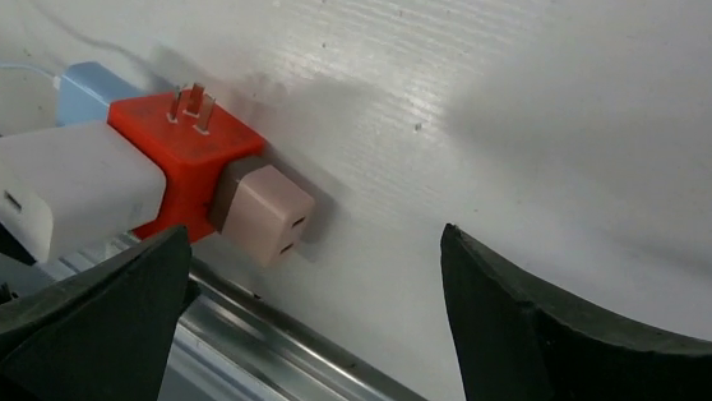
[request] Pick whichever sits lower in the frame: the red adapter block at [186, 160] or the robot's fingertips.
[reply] the robot's fingertips
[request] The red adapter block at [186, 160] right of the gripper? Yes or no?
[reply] no
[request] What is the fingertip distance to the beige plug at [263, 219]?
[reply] roughly 9.9 centimeters
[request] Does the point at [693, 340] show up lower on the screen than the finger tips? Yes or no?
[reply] yes
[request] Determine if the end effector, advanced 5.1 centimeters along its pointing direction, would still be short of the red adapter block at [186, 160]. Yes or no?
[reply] yes
